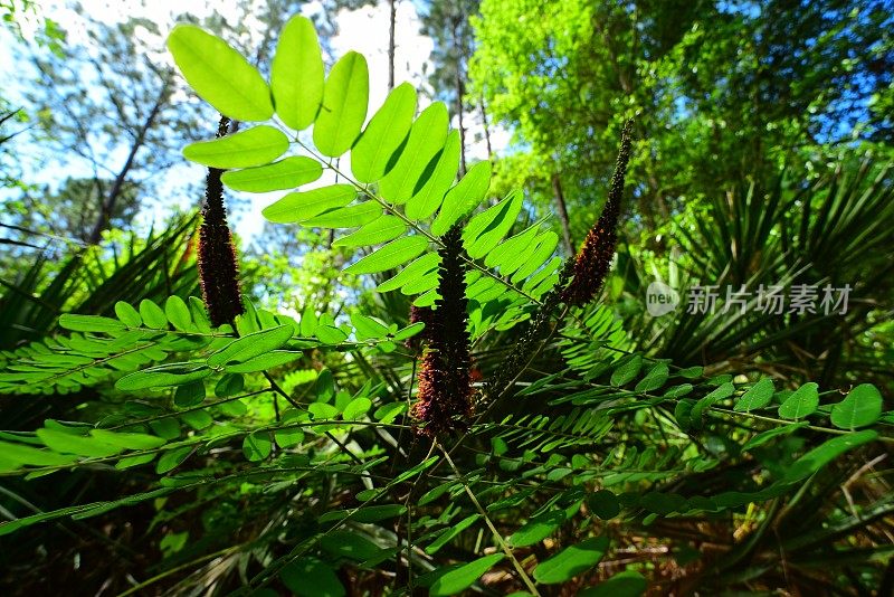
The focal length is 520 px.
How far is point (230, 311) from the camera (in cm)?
24.2
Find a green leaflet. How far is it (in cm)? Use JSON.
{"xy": [297, 74], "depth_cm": 18.0}
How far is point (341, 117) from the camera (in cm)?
18.6
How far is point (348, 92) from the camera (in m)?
0.184
